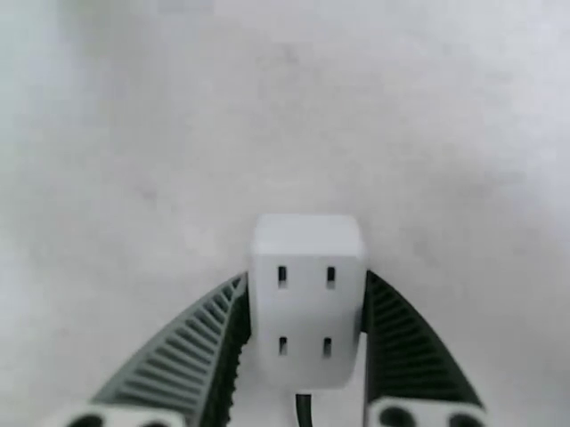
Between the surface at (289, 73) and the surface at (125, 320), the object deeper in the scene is the surface at (125, 320).
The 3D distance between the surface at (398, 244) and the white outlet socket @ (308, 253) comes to 1.2 inches.
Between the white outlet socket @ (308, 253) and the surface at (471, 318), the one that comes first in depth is the white outlet socket @ (308, 253).
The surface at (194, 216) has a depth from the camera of 4.4 inches.
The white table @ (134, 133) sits 4.0 inches from the camera.
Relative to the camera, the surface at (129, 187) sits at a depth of 4.3 inches.
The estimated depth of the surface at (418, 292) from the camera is 4.8 inches.
